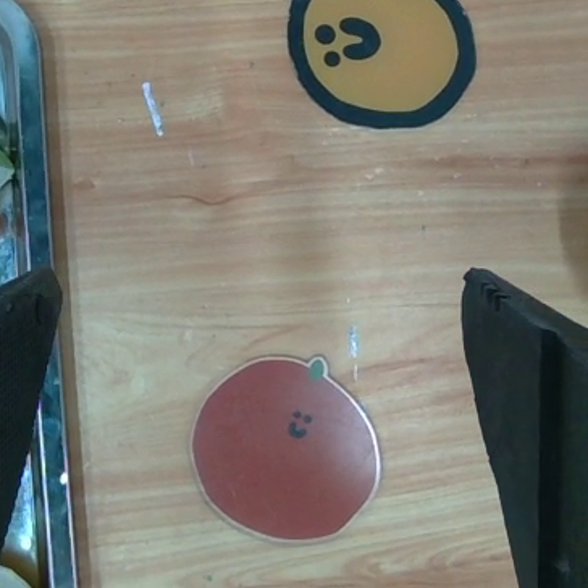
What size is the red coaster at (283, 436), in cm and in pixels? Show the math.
Actual size ~ 8.6 cm
Opposite edges: (226, 378), (341, 528)
Size in the image = sqrt((341 - 226)**2 + (528 - 378)**2) = 189 px
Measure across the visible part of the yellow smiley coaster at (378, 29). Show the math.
Actual size ~ 8.9 cm
Opposite edges: (288, 41), (474, 41)
Size in the image = 474 - 288 = 186 px
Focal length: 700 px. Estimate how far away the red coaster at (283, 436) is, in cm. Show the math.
Distance from the camera = focal length * actual size / size in the image = 700 * 8.6 / 189 = 31.9 cm
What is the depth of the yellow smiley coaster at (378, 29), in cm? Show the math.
Distance from the camera = focal length * actual size / size in the image = 700 * 8.9 / 186 = 33.5 cm
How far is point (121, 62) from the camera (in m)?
0.327
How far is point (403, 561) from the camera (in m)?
0.316
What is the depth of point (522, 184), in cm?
32.8
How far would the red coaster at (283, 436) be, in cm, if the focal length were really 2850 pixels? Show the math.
Distance from the camera = focal length * actual size / size in the image = 2850 * 8.6 / 189 = 129.7 cm
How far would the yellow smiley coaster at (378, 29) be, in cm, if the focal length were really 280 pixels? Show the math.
Distance from the camera = focal length * actual size / size in the image = 280 * 8.9 / 186 = 13.4 cm
